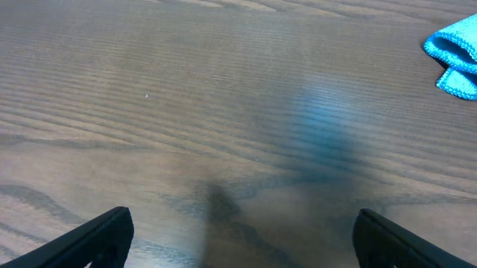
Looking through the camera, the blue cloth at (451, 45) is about 21.1 centimetres away.
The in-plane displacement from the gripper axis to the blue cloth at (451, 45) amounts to 18.6 centimetres to the right and 5.0 centimetres up.
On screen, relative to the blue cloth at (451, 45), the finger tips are lower.
